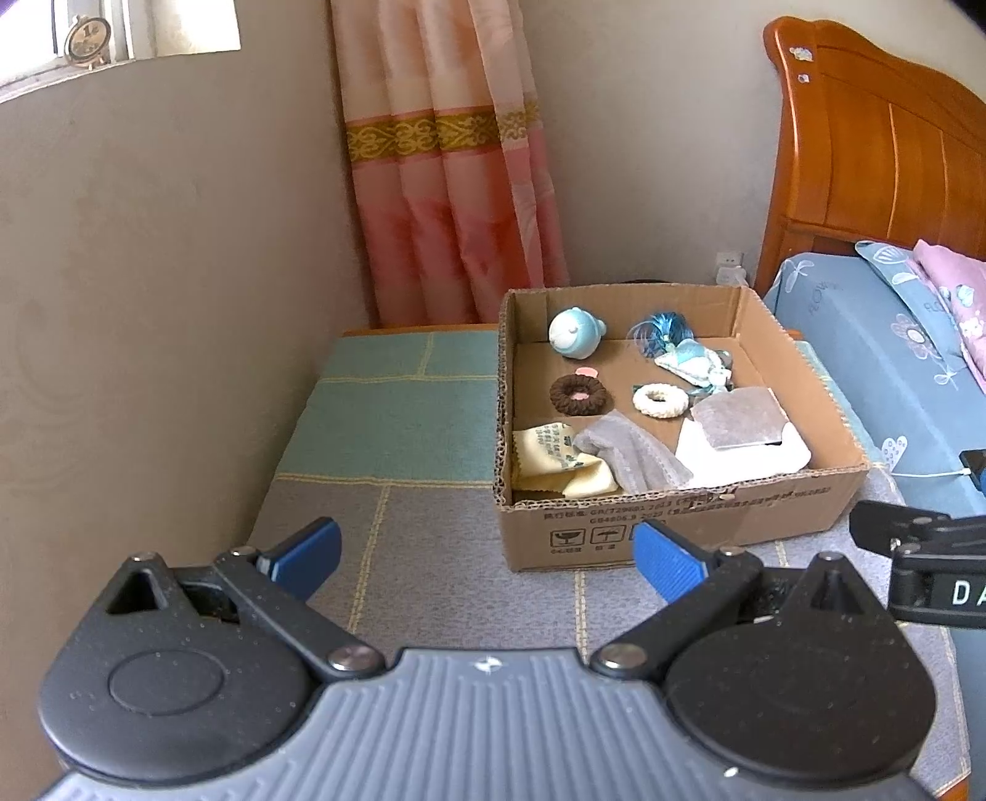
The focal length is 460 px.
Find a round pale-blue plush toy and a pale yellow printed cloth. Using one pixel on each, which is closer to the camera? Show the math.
Round pale-blue plush toy: pixel (575, 332), depth ≈ 40.2 cm
Pale yellow printed cloth: pixel (559, 459), depth ≈ 30.5 cm
Depths: 30.5 < 40.2
Closer: pale yellow printed cloth
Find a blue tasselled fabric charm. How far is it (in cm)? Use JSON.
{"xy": [688, 357], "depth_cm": 38.8}
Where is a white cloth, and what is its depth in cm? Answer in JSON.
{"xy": [739, 457], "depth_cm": 31.0}
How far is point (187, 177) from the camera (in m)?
0.26
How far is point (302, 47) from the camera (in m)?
0.41
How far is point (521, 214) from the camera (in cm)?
69.9
